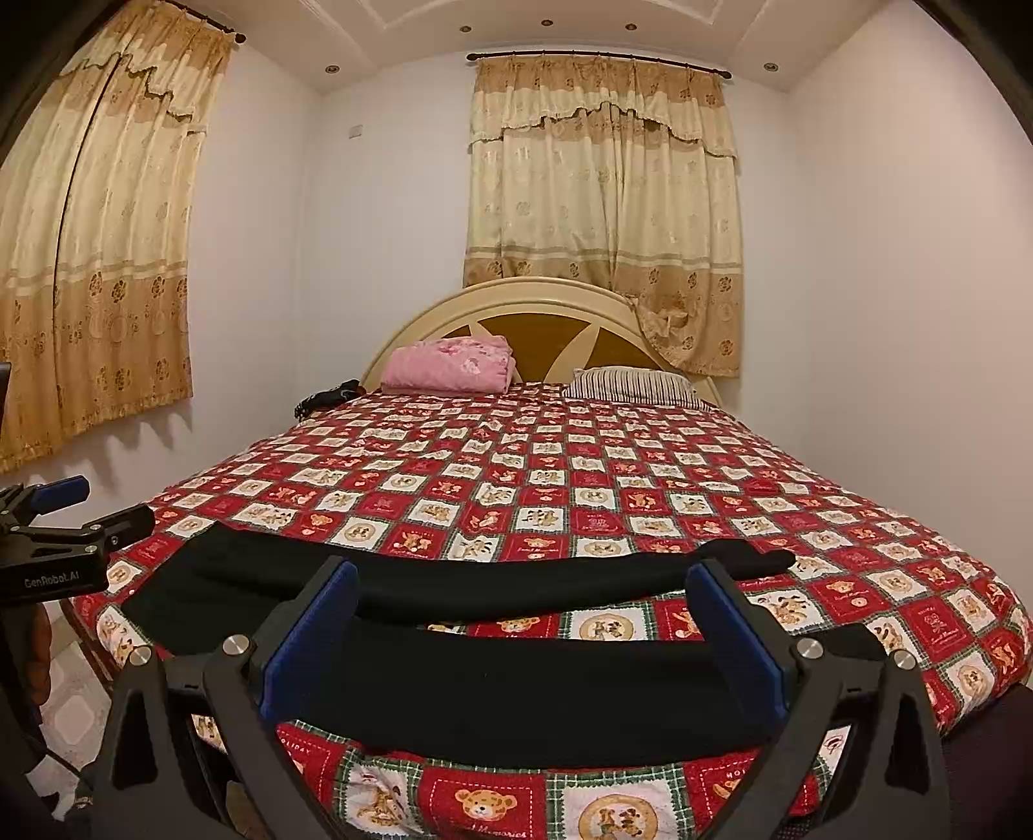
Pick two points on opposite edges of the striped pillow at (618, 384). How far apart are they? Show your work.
Actual size ≈ 54.3 cm
Endpoints: (572, 380), (694, 391)
Apparent size = √((694 − 572)² + (391 − 380)²) = 122 px
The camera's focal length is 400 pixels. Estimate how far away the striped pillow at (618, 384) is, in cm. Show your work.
Depth = focal length × actual size ÷ apparent size = 400 × 54.3 ÷ 122 = 178.0 cm
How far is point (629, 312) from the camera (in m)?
1.870
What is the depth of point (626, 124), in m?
1.591
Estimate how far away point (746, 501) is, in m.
0.687
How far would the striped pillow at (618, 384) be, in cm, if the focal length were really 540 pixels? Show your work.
Depth = focal length × actual size ÷ apparent size = 540 × 54.3 ÷ 122 = 240.3 cm
